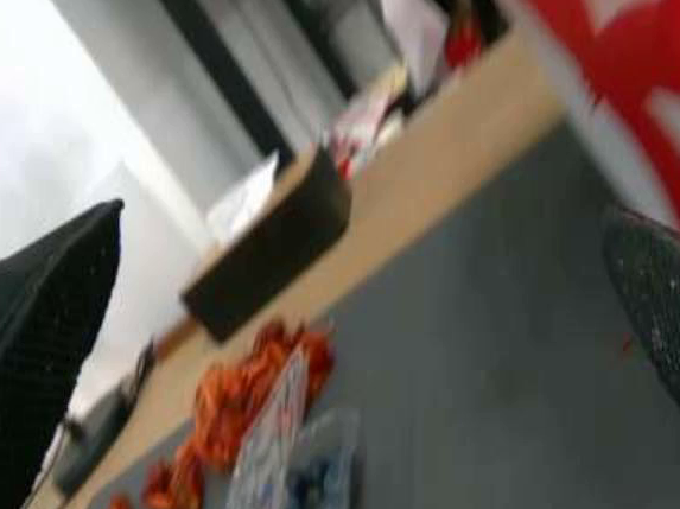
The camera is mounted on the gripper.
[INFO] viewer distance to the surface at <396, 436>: 40.4 centimeters
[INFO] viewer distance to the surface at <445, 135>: 67.9 centimeters
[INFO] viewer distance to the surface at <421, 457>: 37.4 centimeters
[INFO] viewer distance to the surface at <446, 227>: 53.5 centimeters
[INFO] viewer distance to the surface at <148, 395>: 87.4 centimeters
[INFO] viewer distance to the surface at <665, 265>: 10.2 centimeters
